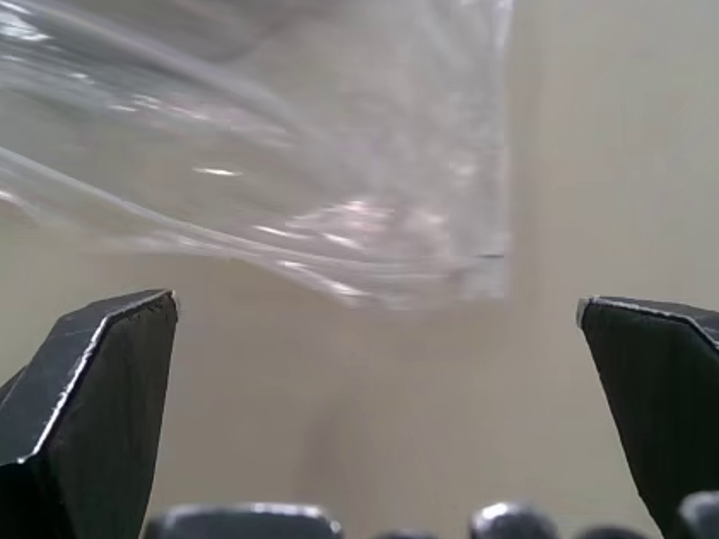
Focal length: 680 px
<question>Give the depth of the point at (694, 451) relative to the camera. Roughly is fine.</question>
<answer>Its depth is about 8 cm.</answer>
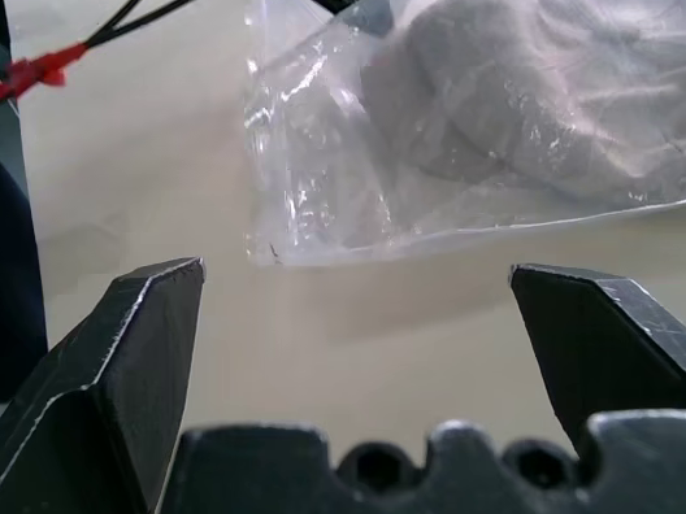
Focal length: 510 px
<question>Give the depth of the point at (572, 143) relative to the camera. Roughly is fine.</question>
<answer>Its depth is about 21 cm.</answer>
